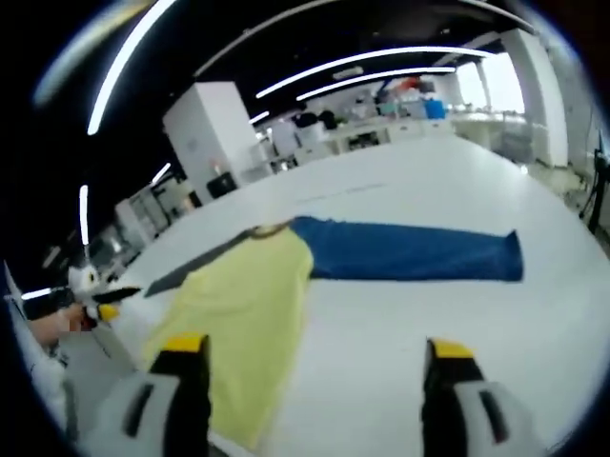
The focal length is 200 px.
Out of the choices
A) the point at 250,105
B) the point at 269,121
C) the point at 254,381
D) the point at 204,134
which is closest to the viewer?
the point at 254,381

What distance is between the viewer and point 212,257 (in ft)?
1.618

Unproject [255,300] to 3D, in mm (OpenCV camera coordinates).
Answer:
(-88, 83, 287)

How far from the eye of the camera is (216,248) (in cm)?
53.3

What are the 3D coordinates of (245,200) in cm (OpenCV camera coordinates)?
(-33.8, -22.5, 92.9)

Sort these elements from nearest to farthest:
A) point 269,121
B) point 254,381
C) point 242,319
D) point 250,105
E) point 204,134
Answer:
point 254,381, point 242,319, point 204,134, point 250,105, point 269,121

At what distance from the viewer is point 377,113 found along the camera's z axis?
15.522 ft

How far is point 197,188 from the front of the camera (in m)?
2.856

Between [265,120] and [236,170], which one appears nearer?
[236,170]

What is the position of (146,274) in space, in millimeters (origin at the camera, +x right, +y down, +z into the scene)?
(-780, 133, 682)

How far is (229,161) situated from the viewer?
2.534 metres

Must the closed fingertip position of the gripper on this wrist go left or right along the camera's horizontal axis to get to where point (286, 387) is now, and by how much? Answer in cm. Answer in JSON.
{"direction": "left", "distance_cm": 3.9}

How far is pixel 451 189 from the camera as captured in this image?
0.341 m

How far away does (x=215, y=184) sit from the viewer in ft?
8.293

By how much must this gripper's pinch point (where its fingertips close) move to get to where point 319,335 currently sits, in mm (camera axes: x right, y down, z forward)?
(-5, 43, 76)

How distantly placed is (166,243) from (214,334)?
3.614 feet

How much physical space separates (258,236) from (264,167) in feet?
8.771

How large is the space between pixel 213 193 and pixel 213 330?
286.6 cm

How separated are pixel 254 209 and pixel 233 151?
2.519 m

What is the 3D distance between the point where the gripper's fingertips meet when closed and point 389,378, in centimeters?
8.1

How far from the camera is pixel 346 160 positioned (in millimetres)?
858

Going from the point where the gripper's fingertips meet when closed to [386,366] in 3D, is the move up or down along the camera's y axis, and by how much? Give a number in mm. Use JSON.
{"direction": "down", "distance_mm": 53}

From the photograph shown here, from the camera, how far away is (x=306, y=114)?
12.207 ft

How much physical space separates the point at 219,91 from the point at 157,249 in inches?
114.46

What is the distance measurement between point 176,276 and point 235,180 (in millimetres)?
2534

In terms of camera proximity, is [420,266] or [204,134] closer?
[420,266]

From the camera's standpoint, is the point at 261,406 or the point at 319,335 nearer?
the point at 261,406
